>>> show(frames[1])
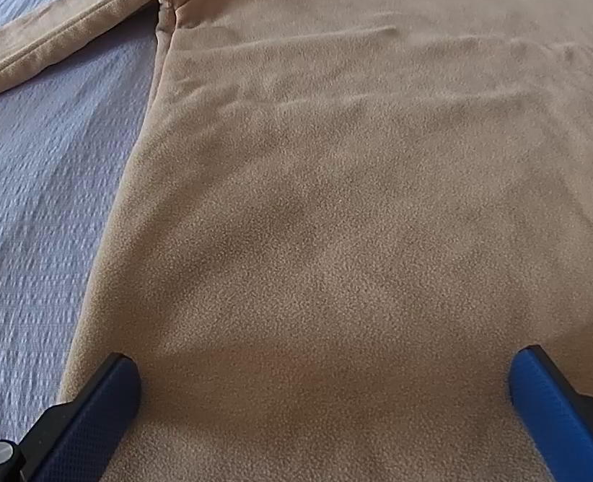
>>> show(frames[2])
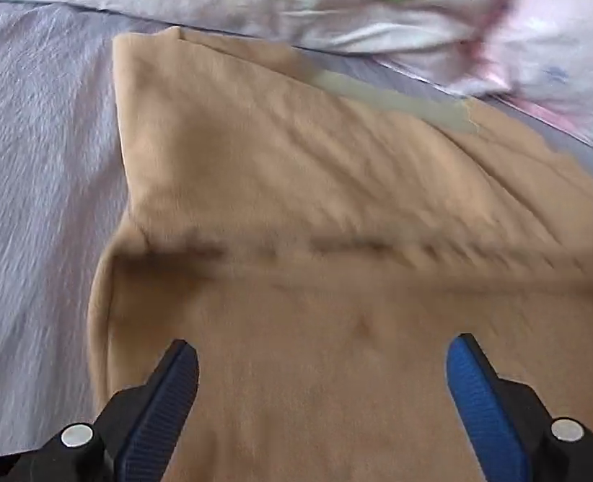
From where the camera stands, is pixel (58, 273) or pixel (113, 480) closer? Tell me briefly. Pixel (113, 480) is closer to the camera.
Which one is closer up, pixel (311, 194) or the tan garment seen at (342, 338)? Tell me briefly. Closer: the tan garment seen at (342, 338)
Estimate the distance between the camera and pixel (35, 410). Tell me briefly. 4.9 inches from the camera.
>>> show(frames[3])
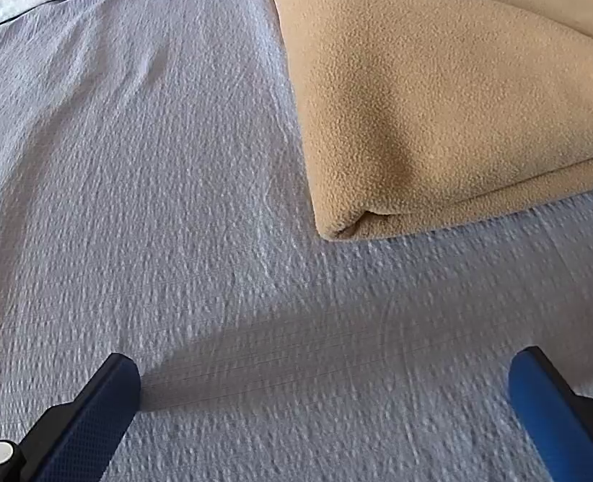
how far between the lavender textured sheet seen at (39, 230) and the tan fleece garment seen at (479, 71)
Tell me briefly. Best guess: 6.6 inches.
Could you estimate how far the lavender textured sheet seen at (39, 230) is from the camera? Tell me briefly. Close to 6.0 inches.
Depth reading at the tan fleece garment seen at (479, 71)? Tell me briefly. It's roughly 5.0 inches from the lens.
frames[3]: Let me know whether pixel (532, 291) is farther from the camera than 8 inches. No.
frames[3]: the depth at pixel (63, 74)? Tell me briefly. Approximately 8.5 inches.
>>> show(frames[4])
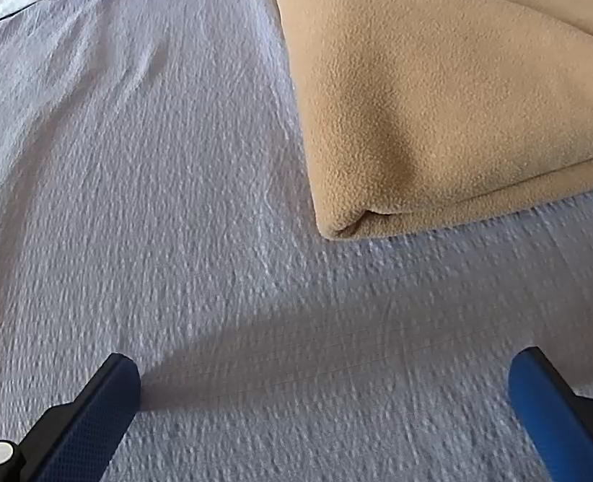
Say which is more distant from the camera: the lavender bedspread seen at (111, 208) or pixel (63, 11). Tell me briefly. Pixel (63, 11) sits farther back.
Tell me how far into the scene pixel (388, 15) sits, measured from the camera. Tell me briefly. Its depth is about 5.2 inches.
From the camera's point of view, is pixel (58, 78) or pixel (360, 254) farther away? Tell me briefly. Pixel (58, 78) is farther.
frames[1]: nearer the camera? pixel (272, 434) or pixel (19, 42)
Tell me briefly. Pixel (272, 434) is nearer.
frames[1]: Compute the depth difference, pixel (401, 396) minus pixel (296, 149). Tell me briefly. That's about -2.0 inches.
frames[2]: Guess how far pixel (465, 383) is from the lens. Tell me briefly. Close to 4.0 inches.
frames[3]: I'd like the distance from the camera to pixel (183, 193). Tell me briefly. I'd estimate 6.2 inches.
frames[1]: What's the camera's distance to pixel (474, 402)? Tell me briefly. About 4.2 inches.
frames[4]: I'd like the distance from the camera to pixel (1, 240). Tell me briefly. The depth is 5.9 inches.
